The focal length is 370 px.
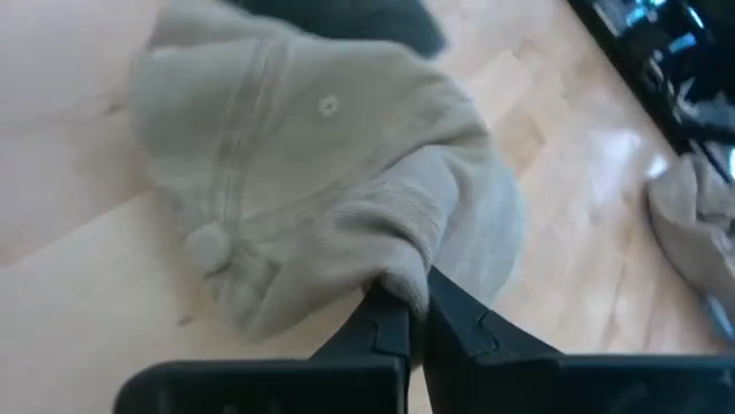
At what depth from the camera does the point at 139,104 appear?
0.154 metres

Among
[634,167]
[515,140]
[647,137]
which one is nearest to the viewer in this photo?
[515,140]

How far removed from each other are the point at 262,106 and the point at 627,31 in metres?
0.584

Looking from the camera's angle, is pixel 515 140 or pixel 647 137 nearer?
pixel 515 140

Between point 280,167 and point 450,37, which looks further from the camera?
point 450,37

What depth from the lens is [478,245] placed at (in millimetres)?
145

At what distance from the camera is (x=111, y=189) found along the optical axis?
158 mm

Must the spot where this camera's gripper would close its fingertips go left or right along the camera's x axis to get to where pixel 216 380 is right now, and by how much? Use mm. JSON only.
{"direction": "left", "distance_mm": 25}

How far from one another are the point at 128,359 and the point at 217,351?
0.033 metres

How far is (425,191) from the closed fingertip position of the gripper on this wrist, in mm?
27

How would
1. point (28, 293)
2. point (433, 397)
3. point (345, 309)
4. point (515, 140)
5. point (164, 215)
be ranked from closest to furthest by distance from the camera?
point (433, 397) < point (28, 293) < point (164, 215) < point (345, 309) < point (515, 140)

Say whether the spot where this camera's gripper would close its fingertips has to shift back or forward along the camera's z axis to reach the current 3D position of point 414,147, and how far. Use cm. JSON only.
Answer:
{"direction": "forward", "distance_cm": 3.0}

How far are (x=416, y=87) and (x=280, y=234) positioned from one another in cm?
7.9

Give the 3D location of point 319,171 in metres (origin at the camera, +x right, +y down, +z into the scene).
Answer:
(-0.020, -0.015, 0.147)

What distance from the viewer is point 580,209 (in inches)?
13.81

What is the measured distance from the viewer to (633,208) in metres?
0.410

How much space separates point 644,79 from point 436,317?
62.4 cm

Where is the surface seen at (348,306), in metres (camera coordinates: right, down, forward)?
(-0.012, 0.050, 0.196)

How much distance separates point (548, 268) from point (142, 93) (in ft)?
0.955

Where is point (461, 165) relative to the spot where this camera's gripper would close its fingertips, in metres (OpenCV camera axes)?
(0.023, -0.036, 0.026)

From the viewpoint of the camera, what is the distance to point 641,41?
51.5 centimetres

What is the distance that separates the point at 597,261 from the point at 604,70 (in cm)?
31.7

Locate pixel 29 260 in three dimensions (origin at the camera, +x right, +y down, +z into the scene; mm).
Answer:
(-126, 18, 136)

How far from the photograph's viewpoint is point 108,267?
14.8 centimetres

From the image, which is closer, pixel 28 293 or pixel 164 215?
pixel 28 293

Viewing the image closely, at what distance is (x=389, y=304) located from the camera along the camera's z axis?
0.079m

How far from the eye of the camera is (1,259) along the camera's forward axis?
0.133 metres
